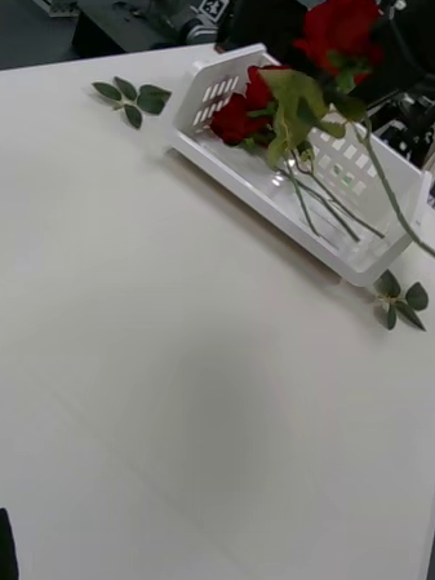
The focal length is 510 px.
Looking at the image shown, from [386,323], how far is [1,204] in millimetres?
500

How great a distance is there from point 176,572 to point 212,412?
5.39 inches

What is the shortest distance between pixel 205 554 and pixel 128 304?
233mm

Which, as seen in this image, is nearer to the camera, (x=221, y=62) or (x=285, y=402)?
(x=285, y=402)

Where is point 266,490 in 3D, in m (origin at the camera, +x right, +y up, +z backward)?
(0.043, -0.173, -0.442)

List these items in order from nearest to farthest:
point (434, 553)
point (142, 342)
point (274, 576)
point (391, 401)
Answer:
1. point (274, 576)
2. point (142, 342)
3. point (391, 401)
4. point (434, 553)

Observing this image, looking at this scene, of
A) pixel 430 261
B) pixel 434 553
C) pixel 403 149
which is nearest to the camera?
pixel 430 261

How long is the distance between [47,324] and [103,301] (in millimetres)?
63

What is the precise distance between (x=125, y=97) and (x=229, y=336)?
42.0cm

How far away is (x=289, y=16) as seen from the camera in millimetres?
1306

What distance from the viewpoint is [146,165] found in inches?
26.17

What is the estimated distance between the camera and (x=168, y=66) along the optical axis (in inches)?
35.02

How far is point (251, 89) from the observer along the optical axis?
0.737m

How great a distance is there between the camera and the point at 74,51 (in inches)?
90.45

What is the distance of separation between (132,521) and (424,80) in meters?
0.405

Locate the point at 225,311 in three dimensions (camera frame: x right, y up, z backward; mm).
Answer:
(9, -24, -559)

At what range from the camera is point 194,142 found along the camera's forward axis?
0.679 metres

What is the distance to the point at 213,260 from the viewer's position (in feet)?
1.989

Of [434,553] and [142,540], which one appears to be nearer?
[142,540]

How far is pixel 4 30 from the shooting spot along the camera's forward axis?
2152 mm

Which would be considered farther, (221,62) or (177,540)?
(221,62)

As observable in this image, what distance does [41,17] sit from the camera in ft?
7.713

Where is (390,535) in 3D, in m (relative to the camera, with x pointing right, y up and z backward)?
(0.161, -0.229, -0.470)
